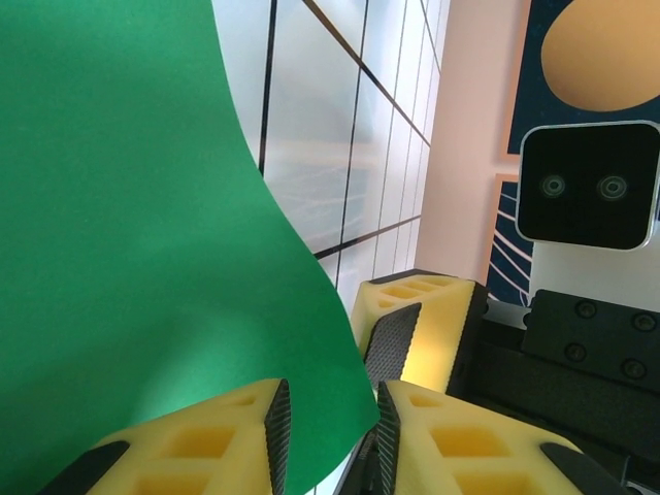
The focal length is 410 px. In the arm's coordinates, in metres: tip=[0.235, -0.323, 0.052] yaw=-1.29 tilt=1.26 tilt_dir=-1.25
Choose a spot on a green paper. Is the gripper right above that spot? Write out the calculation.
Green paper: at (161, 288)
Where the gripper would land: (209, 367)
Gap right in the image ≈ -0.006 m
Gap up in the image ≈ 0.026 m
Image right, in the arm's axes = (cos(yaw), sin(yaw)) = (cos(-1.29), sin(-1.29)) = (0.277, -0.961)
Image up, in the arm's axes = (-sin(yaw), cos(yaw)) = (0.961, 0.277)
Move = gap right × image right + gap up × image up = -0.006 × (0.277, -0.961) + 0.026 × (0.961, 0.277) = (0.023, 0.013) m
Goal = tip + move = (0.235, -0.323) + (0.023, 0.013) = (0.258, -0.310) m
Distance to move = √(0.023² + 0.013²) = 0.026 m
Lined up (within 0.02 m)? 0.026 ≥ 0.02, so no
